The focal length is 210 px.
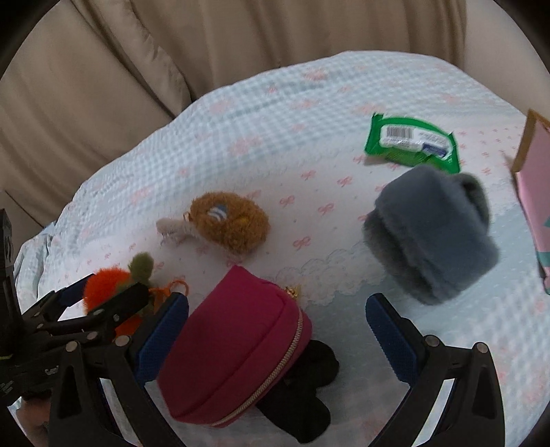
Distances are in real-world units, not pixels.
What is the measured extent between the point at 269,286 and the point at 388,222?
0.077 metres

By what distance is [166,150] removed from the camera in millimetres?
359

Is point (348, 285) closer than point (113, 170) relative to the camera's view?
Yes

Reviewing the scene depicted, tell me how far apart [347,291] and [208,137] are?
1.059ft

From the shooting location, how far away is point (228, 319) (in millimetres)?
107

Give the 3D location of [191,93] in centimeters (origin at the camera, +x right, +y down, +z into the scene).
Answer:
(-24.6, -42.2, 50.2)

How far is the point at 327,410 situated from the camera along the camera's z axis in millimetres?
87

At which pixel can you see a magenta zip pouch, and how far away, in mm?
[233,347], 96 mm

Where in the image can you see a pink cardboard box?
(536, 192)

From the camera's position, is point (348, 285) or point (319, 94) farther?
point (319, 94)

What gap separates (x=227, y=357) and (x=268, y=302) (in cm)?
3.7

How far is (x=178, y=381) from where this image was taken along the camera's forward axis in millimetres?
90

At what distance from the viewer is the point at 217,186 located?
0.797 feet

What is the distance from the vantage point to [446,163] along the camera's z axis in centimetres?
13.7

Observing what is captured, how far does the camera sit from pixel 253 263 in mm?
169

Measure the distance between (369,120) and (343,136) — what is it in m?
0.057

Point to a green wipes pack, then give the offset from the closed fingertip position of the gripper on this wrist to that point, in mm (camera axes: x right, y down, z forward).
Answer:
(412, 142), offset (124, -117, 17)

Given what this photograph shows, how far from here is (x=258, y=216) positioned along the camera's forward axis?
16.4 cm

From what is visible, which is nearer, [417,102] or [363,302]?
[363,302]

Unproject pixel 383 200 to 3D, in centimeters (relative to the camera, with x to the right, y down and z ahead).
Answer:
(6.7, -2.0, 11.5)
